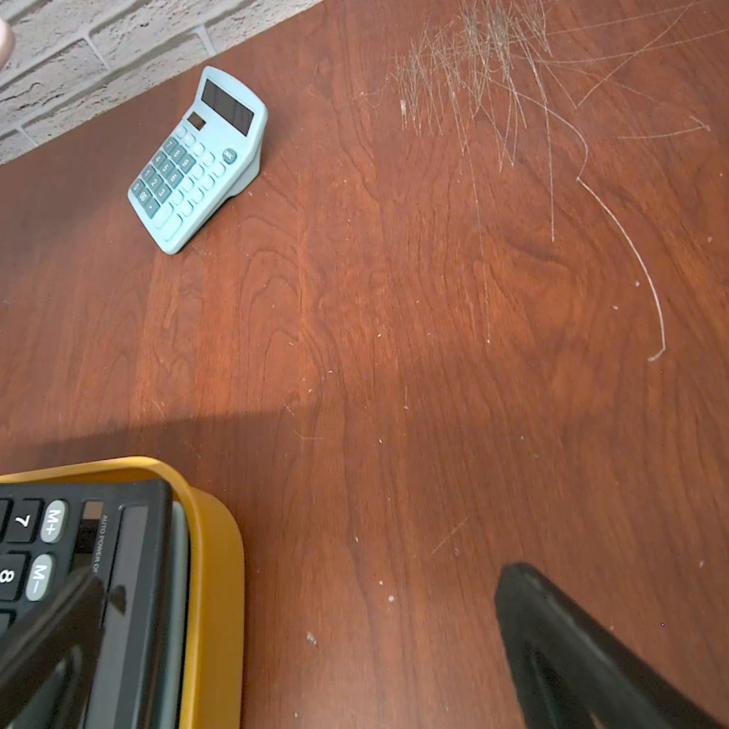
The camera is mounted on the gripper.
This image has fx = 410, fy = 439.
* **lateral gap from the jaws to the box @ column 213, row 567:** Left: 4.3 centimeters.
